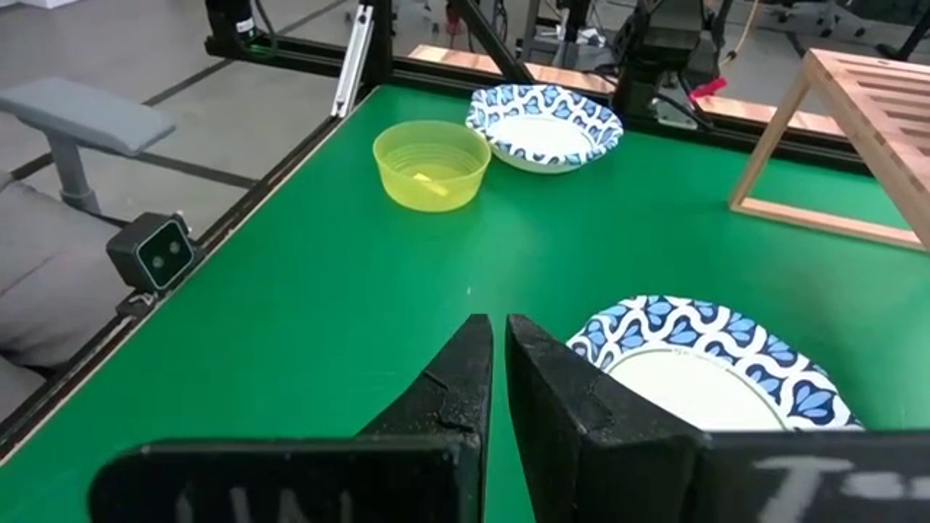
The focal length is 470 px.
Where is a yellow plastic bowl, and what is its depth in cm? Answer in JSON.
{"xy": [430, 153], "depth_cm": 53.4}
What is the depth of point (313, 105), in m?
2.682
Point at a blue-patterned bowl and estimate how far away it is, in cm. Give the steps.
Location: (550, 131)
Edges: (470, 110), (615, 146)
Apparent span = √((615 - 470)² + (146 - 110)²) = 149 px
Real span ≈ 17.7 cm
Depth = focal length · real span / apparent span = 470 · 17.7 / 149 = 55.8 cm
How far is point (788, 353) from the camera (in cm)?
32.1
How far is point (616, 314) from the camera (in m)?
0.341
